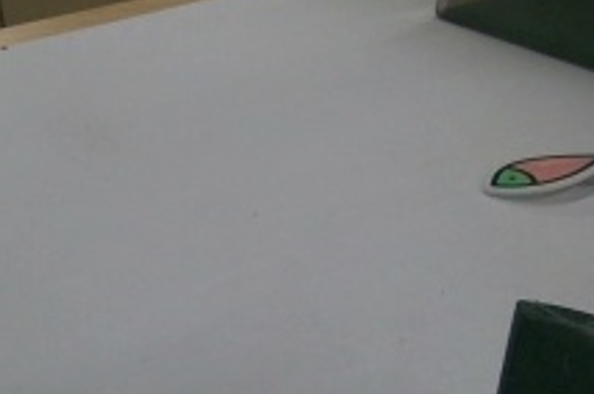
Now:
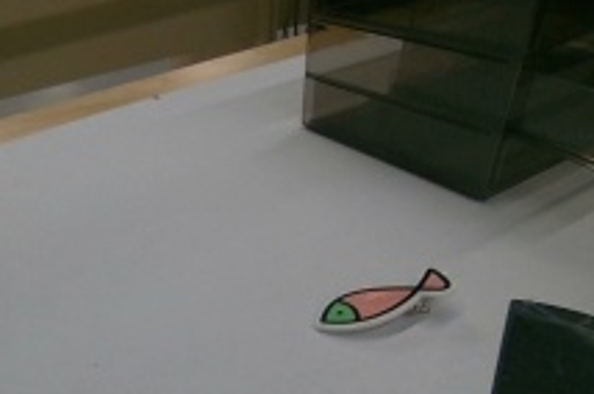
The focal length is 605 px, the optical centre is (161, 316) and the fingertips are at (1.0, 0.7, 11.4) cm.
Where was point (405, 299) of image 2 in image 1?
[587, 166]
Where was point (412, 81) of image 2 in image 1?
out of view
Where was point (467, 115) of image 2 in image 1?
out of view
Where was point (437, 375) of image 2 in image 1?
out of view
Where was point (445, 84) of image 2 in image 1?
out of view
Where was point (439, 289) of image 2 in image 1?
out of view
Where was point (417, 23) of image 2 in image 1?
out of view
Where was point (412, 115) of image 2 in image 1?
out of view
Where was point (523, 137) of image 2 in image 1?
out of view
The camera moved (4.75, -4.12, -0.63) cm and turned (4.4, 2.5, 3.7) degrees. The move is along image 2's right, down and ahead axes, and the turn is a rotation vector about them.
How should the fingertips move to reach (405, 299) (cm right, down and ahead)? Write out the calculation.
Match in image 1: (587, 166)
Lens distortion: small
Without the rotation = (587, 166) rotated by (-4.4, -2.5, -3.7) degrees = (533, 193)
Shift in x = 533 - 405 = 128 px
Pixels from centre = 533 - 161 = 372 px
Depth = (focal length × move right - pixels from centre × move ahead) / shift = (605 × 4.75 - 372 × (-0.63)) / 128 = (2873.75 - (-234.36)) / 128 = 3108.11 / 128 = 24.3 cm
Right of the camera = (x - centre x) × depth / focal length = (405 - 161) × 24.3 / 605 = 9.8 cm
Down from the camera = (y - centre y) × depth / focal length = (299 - 316) × 24.3 / 605 = -0.7 cm
From the fingertips = (right, down, depth) - fingertips = (9.8, -0.7, 24.3) - (1.0, 0.7, 11.4) = (8.8, -1.4, 12.9) cm
Between the fingers? no
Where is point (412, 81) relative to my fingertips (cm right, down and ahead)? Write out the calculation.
Match in image 1: out of view, so can't triangulate
Estimated depth ≈ 31.2 cm
Right of the camera ≈ 13.1 cm
Down from the camera ≈ -12.2 cm
From the fingertips = (right, down, depth) - fingertips = (13.1, -12.2, 31.2) - (1.0, 0.7, 11.4) = (12.1, -12.9, 19.8) cm
Between the fingers? no
